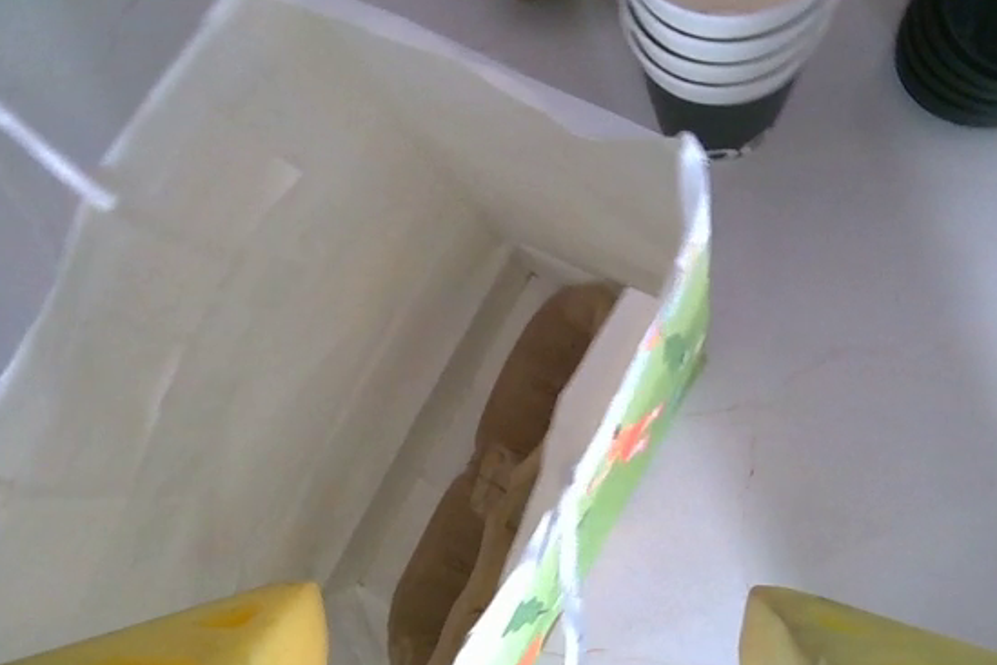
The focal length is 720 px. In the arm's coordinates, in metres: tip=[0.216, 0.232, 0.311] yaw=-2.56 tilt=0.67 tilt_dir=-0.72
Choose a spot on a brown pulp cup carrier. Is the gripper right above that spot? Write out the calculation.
Brown pulp cup carrier: pixel (429, 587)
Spot straight below the gripper: (647, 524)
Offset right in the picture ≈ -0.112 m
Offset up in the picture ≈ -0.033 m
Picture right, in the arm's axes = (cos(yaw), sin(yaw)) = (cos(-2.56), sin(-2.56)) = (-0.836, -0.549)
Picture up, in the arm's axes = (-sin(yaw), cos(yaw)) = (0.549, -0.836)
Move = offset right × picture right + offset up × picture up = -0.112 × (-0.836, -0.549) + (-0.033) × (0.549, -0.836) = (0.076, 0.089) m
Target = tip + move = (0.216, 0.232) + (0.076, 0.089) = (0.292, 0.321) m
Length of the move = √(0.076² + 0.089²) = 0.117 m
Lined up (within 0.02 m)? 0.117 ≥ 0.02, so no
